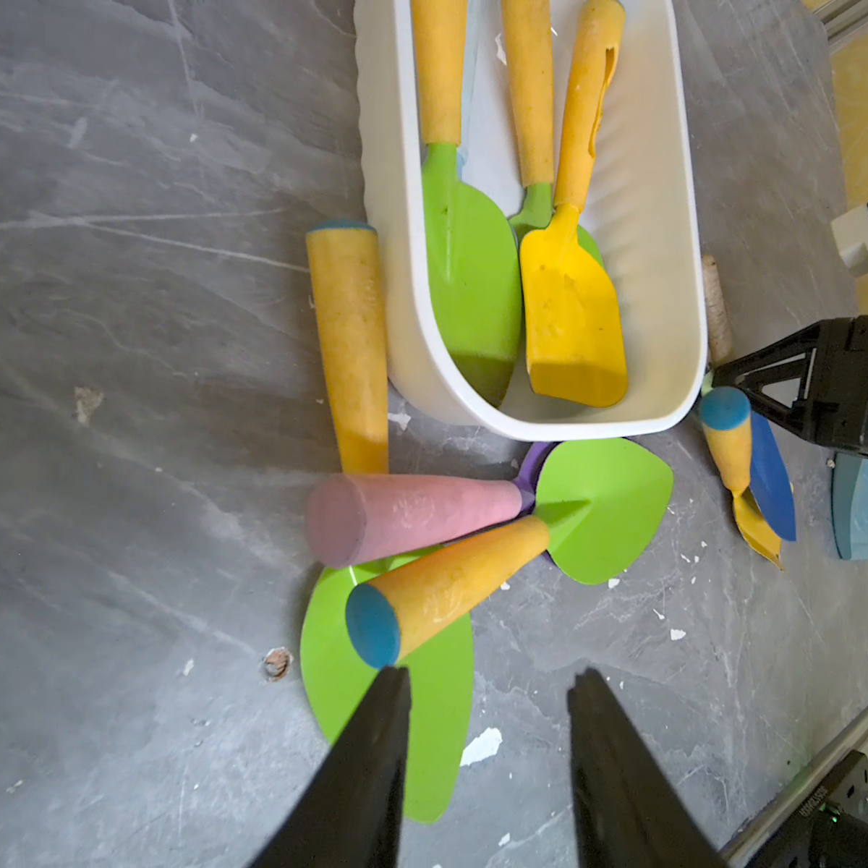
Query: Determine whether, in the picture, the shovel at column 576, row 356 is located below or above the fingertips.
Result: Above
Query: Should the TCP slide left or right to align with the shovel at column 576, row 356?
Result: Right
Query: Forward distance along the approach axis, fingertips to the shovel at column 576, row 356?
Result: 17.8 centimeters
